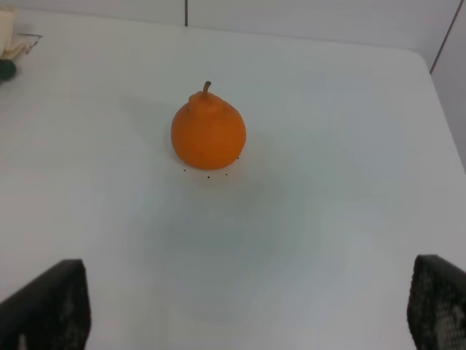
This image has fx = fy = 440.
fingers to the orange forward along the gripper's axis	34.3 cm
the orange L/R of the jaws	left
